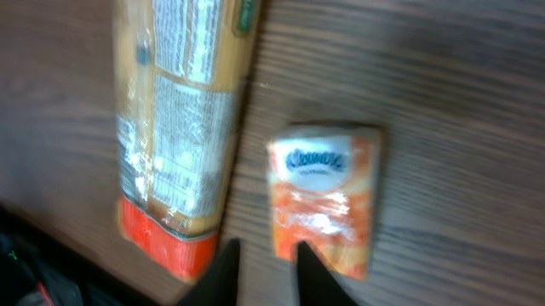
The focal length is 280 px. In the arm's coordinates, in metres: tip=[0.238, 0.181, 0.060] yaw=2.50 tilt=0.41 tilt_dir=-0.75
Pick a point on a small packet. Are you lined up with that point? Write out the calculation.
Small packet: at (322, 154)
Spot straight below the gripper: (305, 196)
Error right in the image ≈ 0.006 m
Error up in the image ≈ 0.022 m
Image right, in the arm's axes = (cos(yaw), sin(yaw)) = (cos(2.50), sin(2.50)) = (-0.801, 0.598)
Image up, in the arm's axes = (-sin(yaw), cos(yaw)) = (-0.598, -0.801)
Move = error right · image right + error up · image up = 0.006 · (-0.801, 0.598) + 0.022 · (-0.598, -0.801) = (-0.018, -0.014) m
Goal = tip + move = (0.238, 0.181) + (-0.018, -0.014) = (0.220, 0.167) m
Length of the move = √((-0.018)² + (-0.014)²) = 0.023 m
Lined up (within 0.02 m)? 0.023 ≥ 0.02, so no
